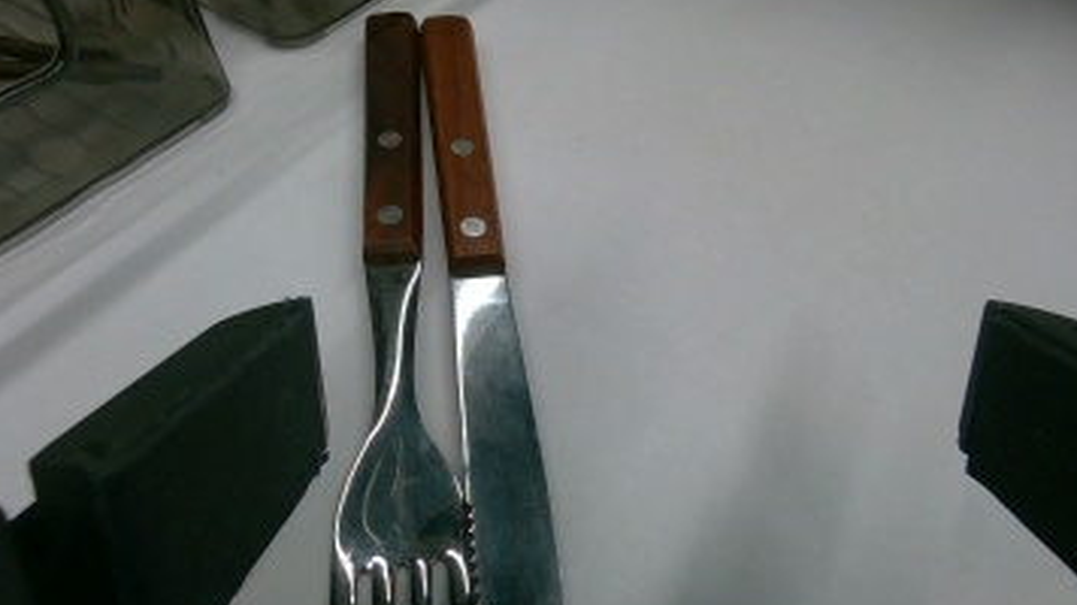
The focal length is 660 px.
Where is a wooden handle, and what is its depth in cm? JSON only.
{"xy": [461, 146], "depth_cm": 17.0}
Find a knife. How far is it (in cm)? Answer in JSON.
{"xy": [506, 482], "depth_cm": 12.4}
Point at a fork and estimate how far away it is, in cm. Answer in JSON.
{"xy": [397, 515], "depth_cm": 12.0}
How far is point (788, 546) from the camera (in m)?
0.123
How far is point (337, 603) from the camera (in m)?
0.111
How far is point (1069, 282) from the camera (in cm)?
17.0
